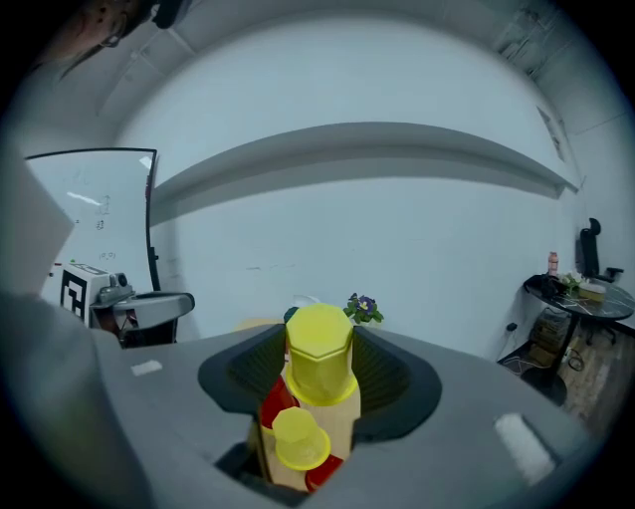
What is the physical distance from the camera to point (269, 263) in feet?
2.15

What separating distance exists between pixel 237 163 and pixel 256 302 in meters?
0.66

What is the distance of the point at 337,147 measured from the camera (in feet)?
1.86

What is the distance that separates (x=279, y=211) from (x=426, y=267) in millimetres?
691

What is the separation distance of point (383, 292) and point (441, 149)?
29.20 inches

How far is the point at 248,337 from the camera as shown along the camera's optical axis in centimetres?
8.0

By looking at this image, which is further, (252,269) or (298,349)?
(252,269)

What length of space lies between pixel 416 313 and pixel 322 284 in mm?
456

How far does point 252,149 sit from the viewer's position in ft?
1.67

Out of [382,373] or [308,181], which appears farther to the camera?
[308,181]

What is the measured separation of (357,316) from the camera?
450mm

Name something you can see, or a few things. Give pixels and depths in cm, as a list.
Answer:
- held yellow cup (320, 360): 9.2 cm

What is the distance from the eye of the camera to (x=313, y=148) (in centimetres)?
56.6

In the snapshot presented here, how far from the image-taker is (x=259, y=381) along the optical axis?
7.1 centimetres

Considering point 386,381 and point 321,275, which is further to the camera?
point 321,275

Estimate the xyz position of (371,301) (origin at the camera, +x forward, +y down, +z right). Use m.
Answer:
(0.459, 0.152, 0.175)

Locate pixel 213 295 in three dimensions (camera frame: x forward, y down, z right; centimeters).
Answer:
(71.5, 22.3, -56.7)

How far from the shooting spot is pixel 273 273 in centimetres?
65.7
